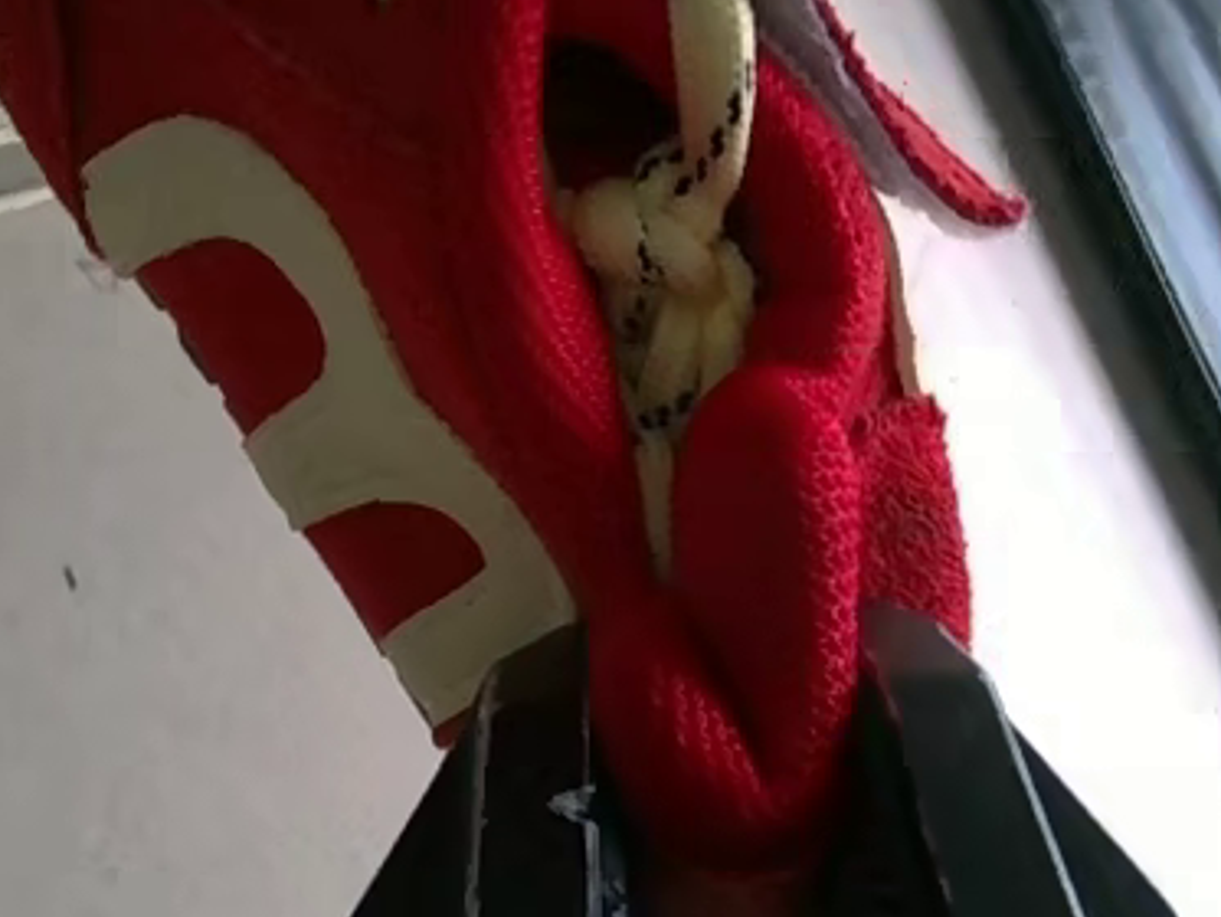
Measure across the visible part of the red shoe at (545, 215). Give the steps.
Physical span ≈ 6.1 cm
Edges: (244, 431), (830, 12)
Span in pixels = √((830 − 244)² + (431 − 12)²) = 720 px
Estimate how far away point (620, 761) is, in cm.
7.3
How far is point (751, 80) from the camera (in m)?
0.088
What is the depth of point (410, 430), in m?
0.101
